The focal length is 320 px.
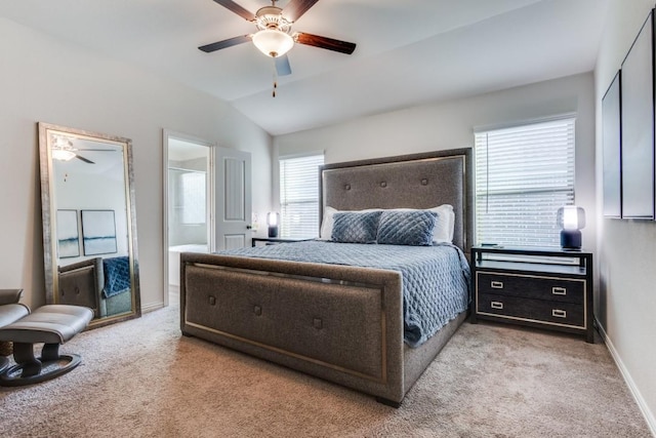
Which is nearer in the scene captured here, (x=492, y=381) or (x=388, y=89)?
(x=492, y=381)

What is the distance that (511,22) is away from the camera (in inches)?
106

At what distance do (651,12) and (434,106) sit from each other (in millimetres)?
2496

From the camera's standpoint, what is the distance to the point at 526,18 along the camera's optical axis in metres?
2.64

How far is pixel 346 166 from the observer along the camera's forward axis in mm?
4488

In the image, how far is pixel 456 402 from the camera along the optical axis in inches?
69.8

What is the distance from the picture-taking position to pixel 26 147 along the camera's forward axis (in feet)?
8.92

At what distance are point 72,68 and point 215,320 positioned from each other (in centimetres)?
272

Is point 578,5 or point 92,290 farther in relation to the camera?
point 92,290

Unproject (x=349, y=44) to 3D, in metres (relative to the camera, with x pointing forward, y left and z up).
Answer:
(2.34, -0.16, 1.29)

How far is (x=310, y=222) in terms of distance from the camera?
16.6 feet

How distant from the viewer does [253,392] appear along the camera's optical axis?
1893 mm

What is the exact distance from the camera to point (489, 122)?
356 cm

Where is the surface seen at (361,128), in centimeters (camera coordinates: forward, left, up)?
(450, -47, 128)

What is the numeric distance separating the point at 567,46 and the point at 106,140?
4502 millimetres

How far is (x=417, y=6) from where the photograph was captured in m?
2.54

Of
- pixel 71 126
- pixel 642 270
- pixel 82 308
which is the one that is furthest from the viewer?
pixel 71 126

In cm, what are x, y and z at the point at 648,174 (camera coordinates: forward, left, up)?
(148, -150, 21)

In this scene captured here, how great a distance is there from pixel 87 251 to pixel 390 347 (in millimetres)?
3059

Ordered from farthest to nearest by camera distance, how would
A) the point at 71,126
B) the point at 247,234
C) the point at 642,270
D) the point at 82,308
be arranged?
the point at 247,234, the point at 71,126, the point at 82,308, the point at 642,270

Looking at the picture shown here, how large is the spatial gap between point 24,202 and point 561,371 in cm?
436

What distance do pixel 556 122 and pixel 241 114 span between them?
3991 millimetres

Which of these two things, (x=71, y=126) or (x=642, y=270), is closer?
(x=642, y=270)
